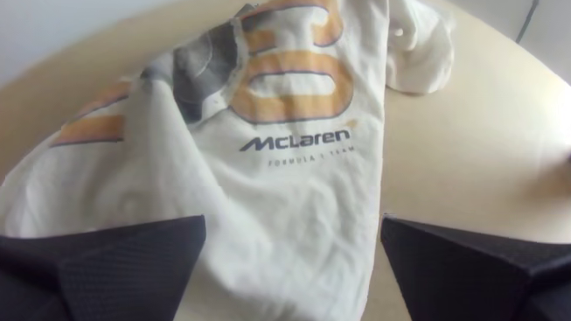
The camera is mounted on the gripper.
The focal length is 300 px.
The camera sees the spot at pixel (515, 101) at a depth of 34.2 centimeters.
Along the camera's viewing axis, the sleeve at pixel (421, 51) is 32.6 centimeters out.
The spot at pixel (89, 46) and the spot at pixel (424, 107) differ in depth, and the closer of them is the spot at pixel (424, 107).
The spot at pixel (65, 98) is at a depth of 30.2 centimeters.
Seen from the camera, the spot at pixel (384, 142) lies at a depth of 27.9 centimeters.
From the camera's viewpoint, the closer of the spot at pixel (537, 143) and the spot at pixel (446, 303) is the spot at pixel (446, 303).
